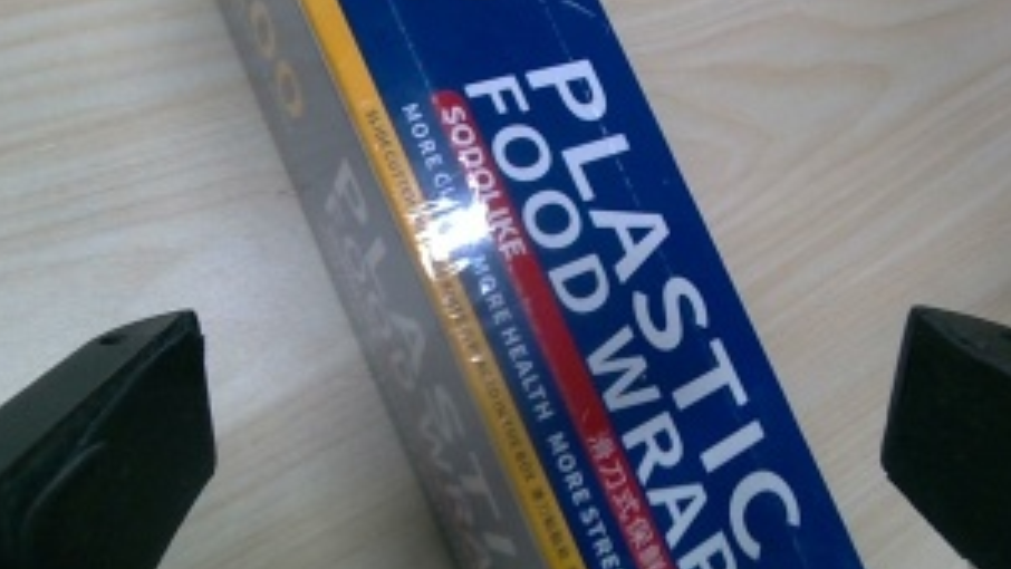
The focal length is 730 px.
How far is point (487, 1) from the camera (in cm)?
11.8
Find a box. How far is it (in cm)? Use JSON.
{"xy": [570, 276], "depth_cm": 11.1}
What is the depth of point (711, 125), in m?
0.195
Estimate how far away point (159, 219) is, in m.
0.147
